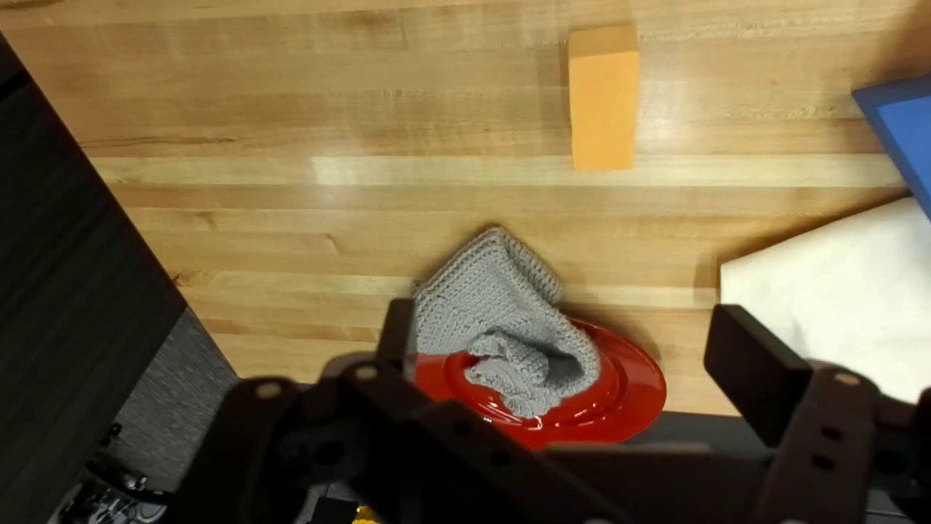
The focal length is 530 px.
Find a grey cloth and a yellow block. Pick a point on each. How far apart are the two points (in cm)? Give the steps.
Grey cloth: at (473, 305), depth ≈ 43.1 cm
Yellow block: at (603, 101), depth ≈ 29.6 cm
Gap across the image ≈ 14.2 cm
Depth gap = 43.1 - 29.6 = 13.5 cm
Total distance = sqrt(gap across the image^2 + depth gap^2) = sqrt(14.2^2 + 13.5^2) = 19.6 cm
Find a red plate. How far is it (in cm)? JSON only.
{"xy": [633, 393], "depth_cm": 53.9}
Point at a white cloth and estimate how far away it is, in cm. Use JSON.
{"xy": [837, 290], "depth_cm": 37.9}
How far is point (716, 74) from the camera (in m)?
0.319
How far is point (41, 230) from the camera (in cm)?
69.4
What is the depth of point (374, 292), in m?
0.494
